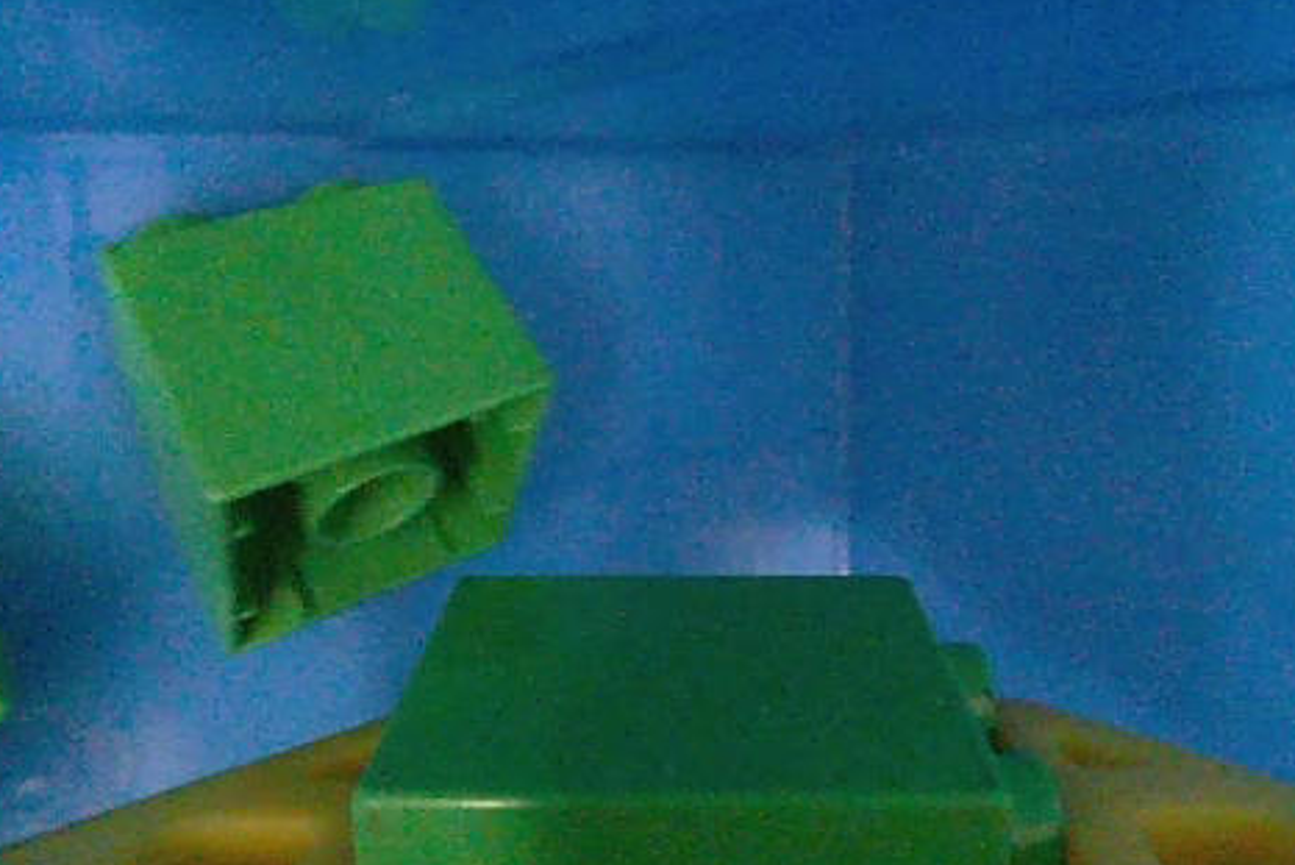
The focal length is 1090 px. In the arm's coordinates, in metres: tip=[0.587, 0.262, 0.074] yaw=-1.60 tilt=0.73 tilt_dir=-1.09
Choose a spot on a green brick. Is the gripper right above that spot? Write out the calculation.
Green brick: pixel (676, 788)
Going straight down, the gripper lands at: (458, 598)
Offset right in the image ≈ -0.020 m (measured in the arm's xy plane; from this camera angle, the point appears right of the landing spot)
Offset up in the image ≈ 0.013 m (measured in the arm's xy plane; from this camera angle, the point appears below the landing spot)
Image right, in the arm's axes = (cos(yaw), sin(yaw)) = (cos(-1.60), sin(-1.60)) = (-0.029, -1.000)
Image up, in the arm's axes = (-sin(yaw), cos(yaw)) = (1.000, -0.029)
Move = offset right × image right + offset up × image up = -0.020 × (-0.029, -1.000) + 0.013 × (1.000, -0.029) = (0.014, 0.020) m
New position = tip + move = (0.587, 0.262) + (0.014, 0.020) = (0.601, 0.282) m
Length of the move = √(0.014² + 0.020²) = 0.024 m
Lined up (within 0.02 m)? 0.024 ≥ 0.02, so no
